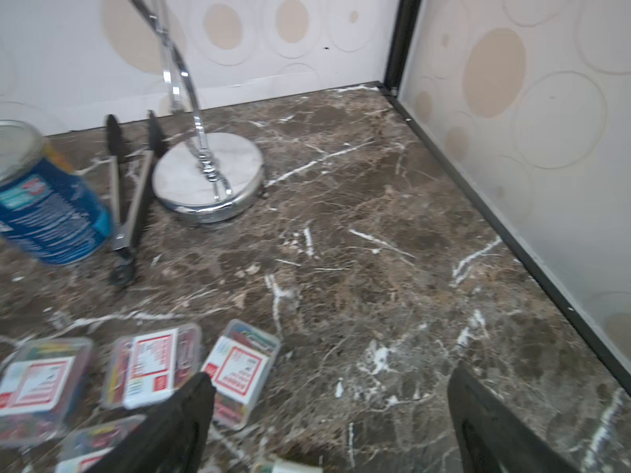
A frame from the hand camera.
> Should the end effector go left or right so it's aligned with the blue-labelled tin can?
left
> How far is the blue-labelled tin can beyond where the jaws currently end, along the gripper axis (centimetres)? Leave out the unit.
15.1
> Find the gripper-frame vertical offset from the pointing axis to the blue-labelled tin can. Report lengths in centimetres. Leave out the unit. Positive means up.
2.1
